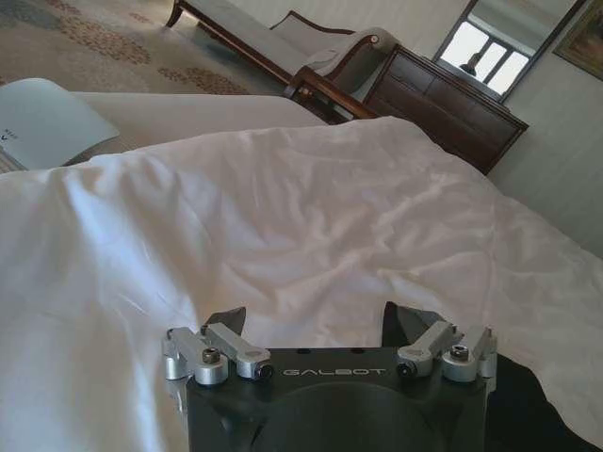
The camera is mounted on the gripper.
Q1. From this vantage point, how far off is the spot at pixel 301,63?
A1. 2.967 m

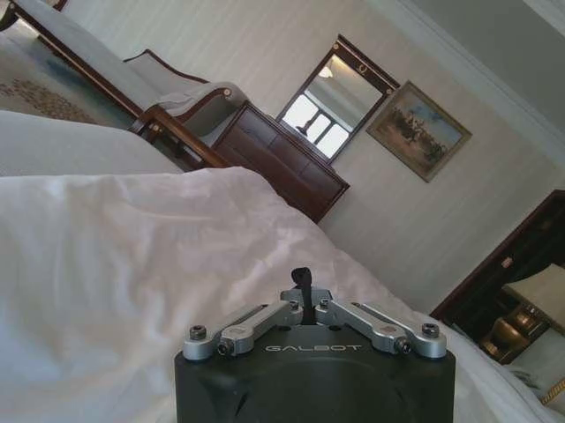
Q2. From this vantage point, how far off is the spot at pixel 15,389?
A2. 0.214 m

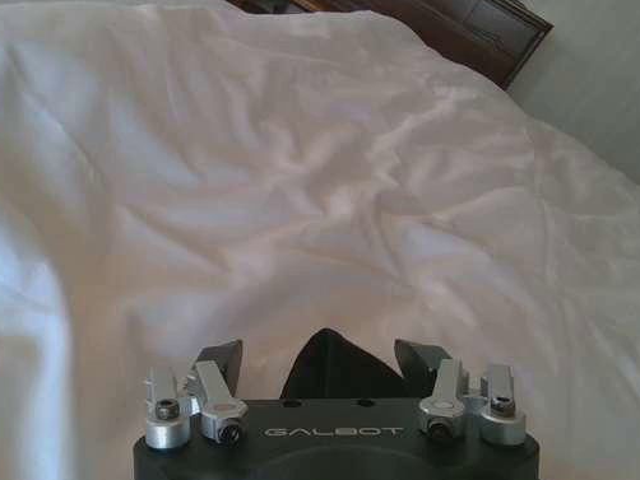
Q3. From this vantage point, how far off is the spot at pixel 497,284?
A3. 0.391 m

